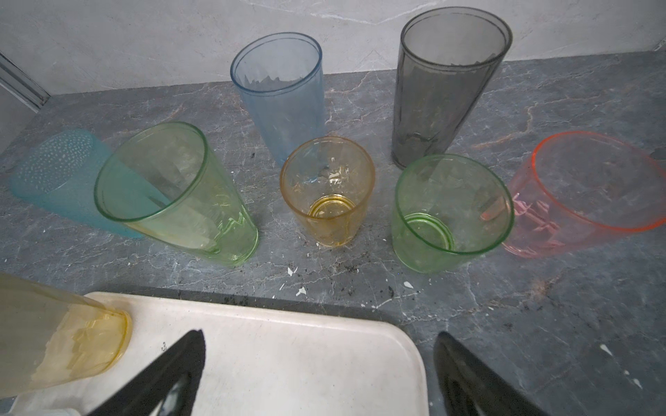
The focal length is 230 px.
- fingertip offset to the tray at (290, 363): left by 3.0 centimetres, then down by 13.1 centimetres, then forward by 7.3 centimetres
- fingertips to the short green tumbler at (452, 239): 21.2 centimetres
